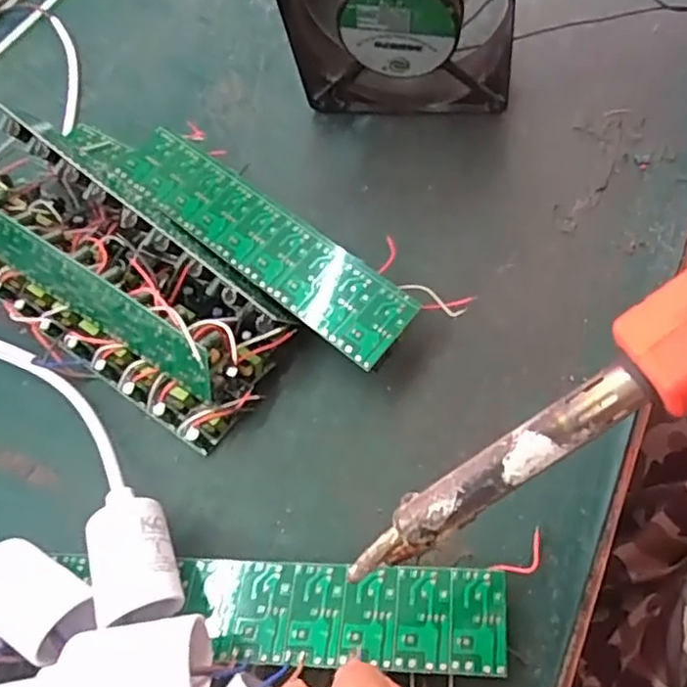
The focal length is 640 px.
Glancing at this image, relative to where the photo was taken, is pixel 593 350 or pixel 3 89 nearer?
pixel 593 350

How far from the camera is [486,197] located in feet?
1.130

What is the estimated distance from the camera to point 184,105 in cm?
41.7

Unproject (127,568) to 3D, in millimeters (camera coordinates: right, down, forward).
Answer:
(-78, 82, 251)

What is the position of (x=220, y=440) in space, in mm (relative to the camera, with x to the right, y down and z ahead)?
(-56, 45, 310)

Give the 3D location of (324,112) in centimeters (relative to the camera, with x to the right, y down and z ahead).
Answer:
(-1.1, -14.3, 39.0)

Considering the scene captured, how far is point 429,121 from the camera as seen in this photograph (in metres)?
0.377

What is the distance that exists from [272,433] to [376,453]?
0.050 m

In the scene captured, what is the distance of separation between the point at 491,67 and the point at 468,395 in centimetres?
18.6

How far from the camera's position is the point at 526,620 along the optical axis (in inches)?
10.01

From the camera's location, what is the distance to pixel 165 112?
41.4cm

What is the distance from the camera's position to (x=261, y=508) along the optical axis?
0.952 feet

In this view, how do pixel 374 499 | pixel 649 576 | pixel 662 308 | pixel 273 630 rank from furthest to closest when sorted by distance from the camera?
pixel 649 576 > pixel 374 499 > pixel 273 630 > pixel 662 308

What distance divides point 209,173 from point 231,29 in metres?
0.164

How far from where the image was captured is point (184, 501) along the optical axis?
0.299m

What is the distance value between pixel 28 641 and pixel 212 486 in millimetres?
85

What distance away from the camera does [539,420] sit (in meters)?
0.176

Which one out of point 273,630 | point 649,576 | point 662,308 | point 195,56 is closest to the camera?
point 662,308

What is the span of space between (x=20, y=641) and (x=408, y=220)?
0.811ft

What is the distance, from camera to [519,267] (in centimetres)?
31.9

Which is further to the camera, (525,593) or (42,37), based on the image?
(42,37)

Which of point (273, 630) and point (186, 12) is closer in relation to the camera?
point (273, 630)

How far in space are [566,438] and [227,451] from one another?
0.178 metres
